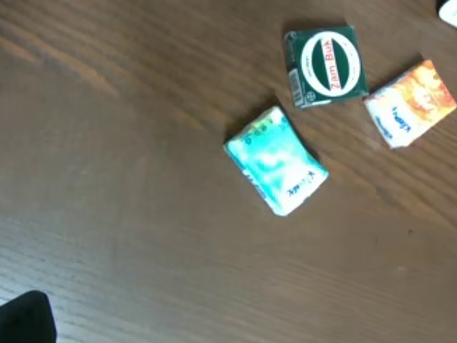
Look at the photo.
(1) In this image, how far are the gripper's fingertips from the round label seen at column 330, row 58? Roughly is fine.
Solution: 32 centimeters
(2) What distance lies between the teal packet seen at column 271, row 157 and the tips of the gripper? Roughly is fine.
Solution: 27 centimeters
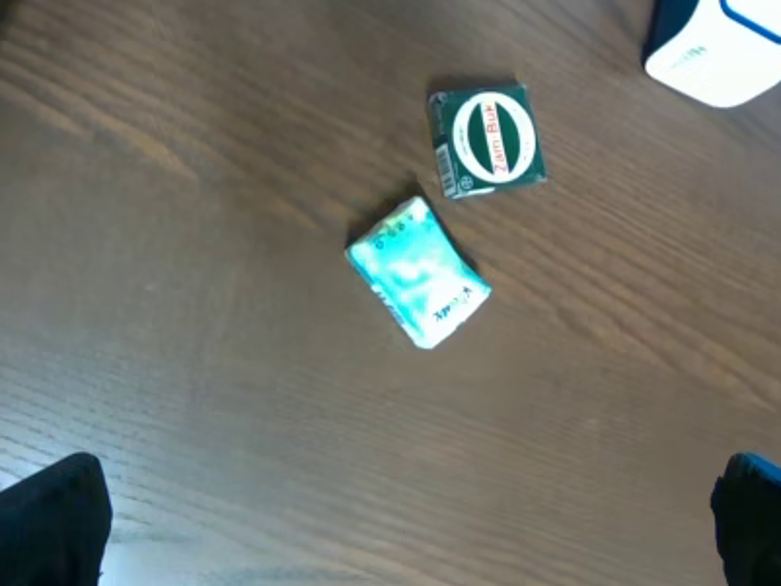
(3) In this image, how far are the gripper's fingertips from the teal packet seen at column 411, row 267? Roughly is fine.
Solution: 27 centimeters
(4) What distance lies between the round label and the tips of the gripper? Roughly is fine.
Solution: 33 centimeters
